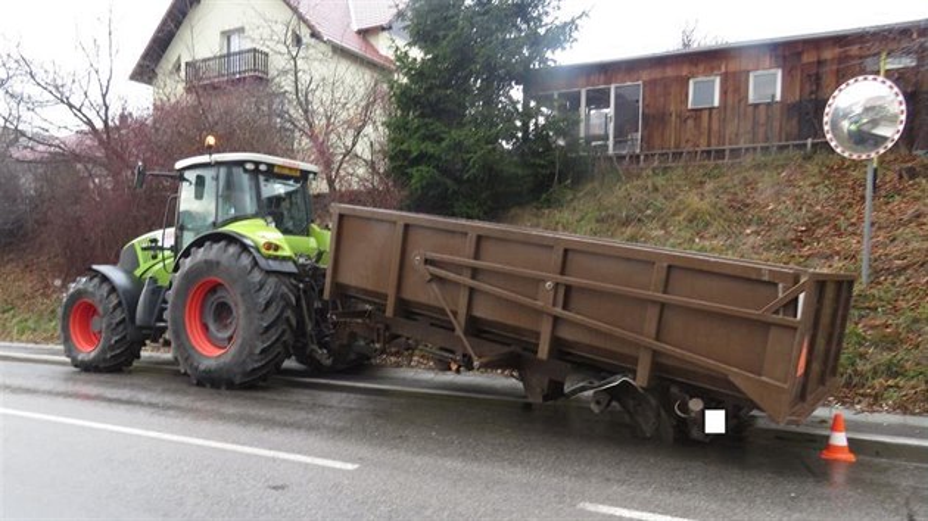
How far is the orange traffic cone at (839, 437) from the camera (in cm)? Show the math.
Endpoints: (836, 412), (850, 462)
Actual size ≈ 38.3 cm
Apparent size = sqrt((850 - 836)^2 + (462 - 412)^2) = 52 px
Focal length ≈ 710 px
Distance from the camera = focal length * actual size / apparent size = 710 * 38.3 / 52 = 522.9 cm
